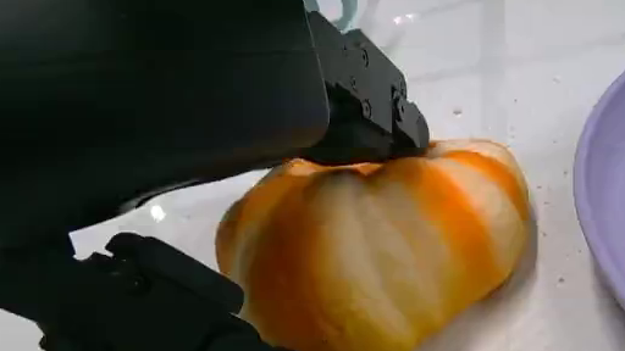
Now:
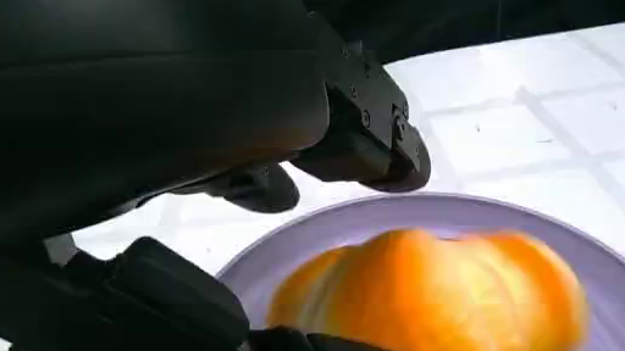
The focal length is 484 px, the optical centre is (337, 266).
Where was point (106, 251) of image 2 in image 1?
[424, 104]
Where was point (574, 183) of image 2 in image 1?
out of view
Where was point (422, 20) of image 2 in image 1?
out of view
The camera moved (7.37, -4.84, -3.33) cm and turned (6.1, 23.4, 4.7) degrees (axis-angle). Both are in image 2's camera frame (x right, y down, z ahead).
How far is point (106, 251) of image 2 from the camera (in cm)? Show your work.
Same point in image 1: (424, 104)
Lens distortion: small
With the camera's turn undone = (424, 104) rotated by (-6.1, -23.4, -4.7) degrees = (212, 160)
Parallax in x = 212 - 106 = 106 px
Pixels from centre = 212 - 337 = -125 px
Depth = (focal length * move right - pixels from centre * move ahead) / parallax = (484 * 7.37 - (-125) * (-3.33)) / 106 = (3567.08 - 416.25) / 106 = 3150.83 / 106 = 29.7 cm
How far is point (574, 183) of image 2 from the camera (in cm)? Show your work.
Same point in image 1: out of view, so can't triangulate
Depth by eye: about 28.8 cm
